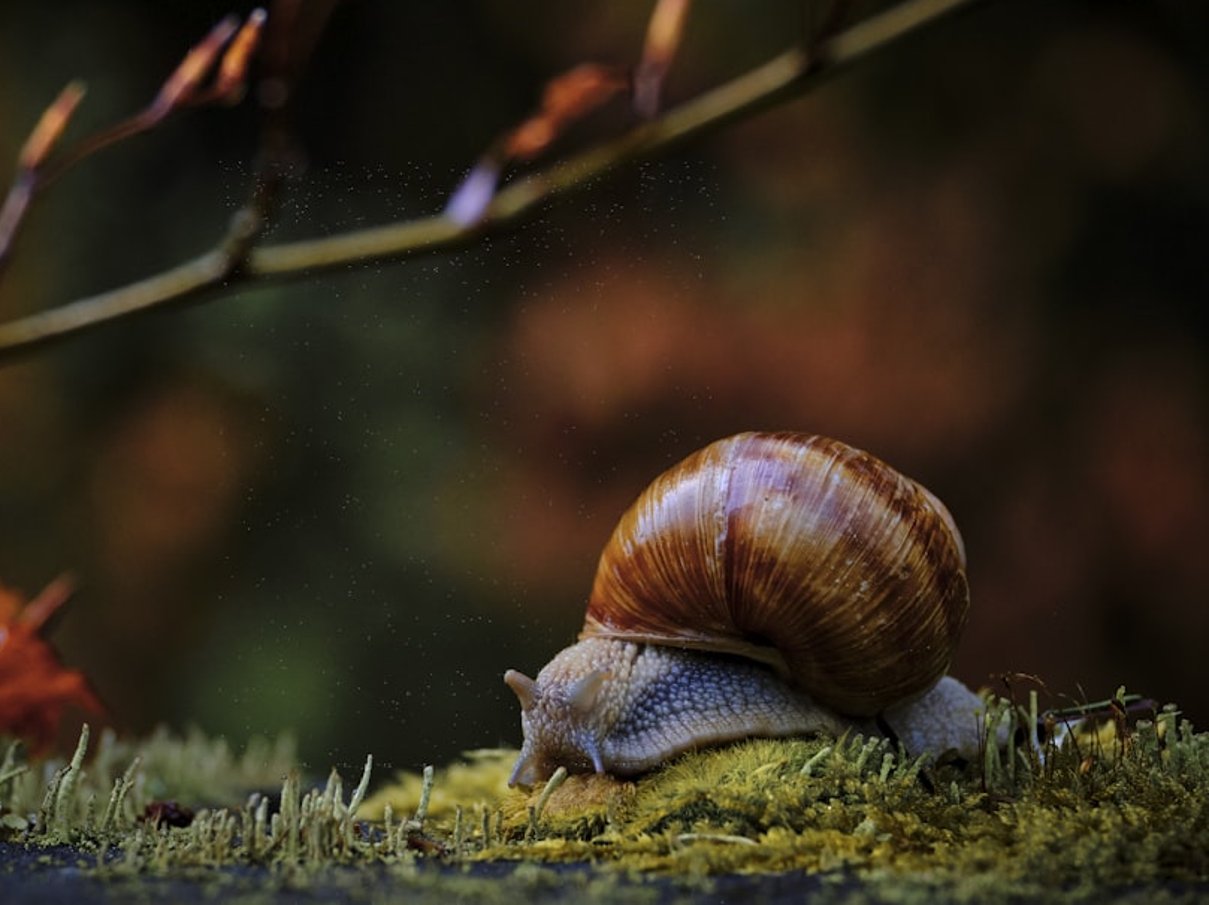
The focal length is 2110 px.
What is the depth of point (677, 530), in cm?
22.4
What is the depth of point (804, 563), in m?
0.218
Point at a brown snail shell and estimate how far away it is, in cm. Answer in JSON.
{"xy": [791, 569], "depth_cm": 21.8}
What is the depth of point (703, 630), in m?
0.229
